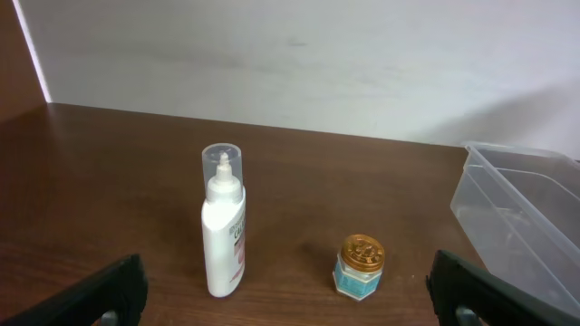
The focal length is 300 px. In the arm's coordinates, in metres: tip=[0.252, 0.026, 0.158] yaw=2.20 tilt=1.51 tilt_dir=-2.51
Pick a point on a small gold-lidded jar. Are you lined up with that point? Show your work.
Small gold-lidded jar: at (357, 273)
Where the gripper would land if lowered vertically: below the picture
Gap right in the picture ~ 0.072 m
Gap up in the picture ~ 0.116 m
Picture right, in the arm's axes = (cos(yaw), sin(yaw)) = (cos(2.20), sin(2.20)) = (-0.589, 0.808)
Picture up, in the arm's axes = (-sin(yaw), cos(yaw)) = (-0.808, -0.589)
Move = gap right * picture right + gap up * picture up = 0.072 * (-0.589, 0.808) + 0.116 * (-0.808, -0.589) = (-0.136, -0.010) m
Goal = tip + move = (0.252, 0.026) + (-0.136, -0.010) = (0.116, 0.016) m
Length of the move = sqrt((-0.136)**2 + (-0.010)**2) = 0.136 m
Lined up (within 0.02 m)? 0.136 >= 0.02, so no
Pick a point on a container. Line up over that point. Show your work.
Container: at (517, 202)
Where the gripper would land if lowered vertically: below the picture
Gap right in the picture ~ 0.236 m
Gap up in the picture ~ 0.172 m
Picture right, in the arm's axes = (cos(yaw), sin(yaw)) = (cos(2.20), sin(2.20)) = (-0.589, 0.808)
Picture up, in the arm's axes = (-sin(yaw), cos(yaw)) = (-0.808, -0.589)
Move = gap right * picture right + gap up * picture up = 0.236 * (-0.589, 0.808) + 0.172 * (-0.808, -0.589) = (-0.278, 0.089) m
Goal = tip + move = (0.252, 0.026) + (-0.278, 0.089) = (-0.026, 0.115) m
Length of the move = sqrt((-0.278)**2 + 0.089**2) = 0.292 m
Lined up to begin with (within 0.02 m)? 0.292 >= 0.02, so no
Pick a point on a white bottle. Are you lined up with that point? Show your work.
White bottle: at (224, 204)
Where the gripper would land if lowered vertically: below the picture
Gap right in the picture ~ -0.045 m
Gap up in the picture ~ 0.115 m
Picture right, in the arm's axes = (cos(yaw), sin(yaw)) = (cos(2.20), sin(2.20)) = (-0.589, 0.808)
Picture up, in the arm's axes = (-sin(yaw), cos(yaw)) = (-0.808, -0.589)
Move = gap right * picture right + gap up * picture up = -0.045 * (-0.589, 0.808) + 0.115 * (-0.808, -0.589) = (-0.066, -0.104) m
Goal = tip + move = (0.252, 0.026) + (-0.066, -0.104) = (0.186, -0.078) m
Length of the move = sqrt((-0.066)**2 + (-0.104)**2) = 0.123 m
Lined up (within 0.02 m)? 0.123 >= 0.02, so no
